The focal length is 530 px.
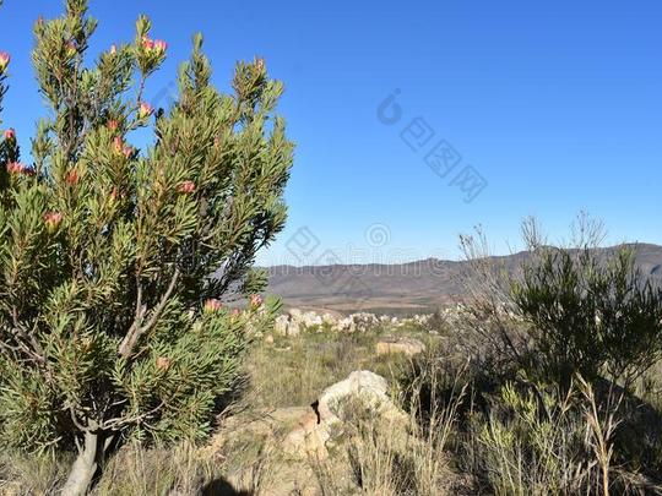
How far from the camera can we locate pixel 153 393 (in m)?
3.62

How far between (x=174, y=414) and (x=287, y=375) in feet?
19.7

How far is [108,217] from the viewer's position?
3040mm

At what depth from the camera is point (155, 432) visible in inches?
153

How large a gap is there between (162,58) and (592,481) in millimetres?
4558

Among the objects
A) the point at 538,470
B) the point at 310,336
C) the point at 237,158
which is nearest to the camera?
the point at 237,158

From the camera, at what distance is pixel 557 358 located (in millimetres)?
5389

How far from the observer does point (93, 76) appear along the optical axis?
3948mm

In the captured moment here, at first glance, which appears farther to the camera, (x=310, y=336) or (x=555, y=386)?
(x=310, y=336)

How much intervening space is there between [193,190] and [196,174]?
0.32m

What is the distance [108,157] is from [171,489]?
2622 millimetres

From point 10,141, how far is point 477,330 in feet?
18.3

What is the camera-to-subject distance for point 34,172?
3874 mm

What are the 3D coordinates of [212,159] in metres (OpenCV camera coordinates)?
(-0.76, -0.57, 3.39)

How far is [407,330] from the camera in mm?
19963

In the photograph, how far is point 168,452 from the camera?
4.47 metres

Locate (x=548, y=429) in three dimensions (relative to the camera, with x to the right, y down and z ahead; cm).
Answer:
(168, 140, 416)

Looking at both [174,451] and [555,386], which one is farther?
[555,386]

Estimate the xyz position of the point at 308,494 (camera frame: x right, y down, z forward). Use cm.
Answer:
(-19, 208, 448)

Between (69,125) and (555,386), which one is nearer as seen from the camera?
(69,125)

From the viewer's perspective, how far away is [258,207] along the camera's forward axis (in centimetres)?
386

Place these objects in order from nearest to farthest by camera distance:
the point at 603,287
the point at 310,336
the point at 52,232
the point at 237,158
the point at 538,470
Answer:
the point at 52,232
the point at 237,158
the point at 538,470
the point at 603,287
the point at 310,336

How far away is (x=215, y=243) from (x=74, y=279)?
1.08m
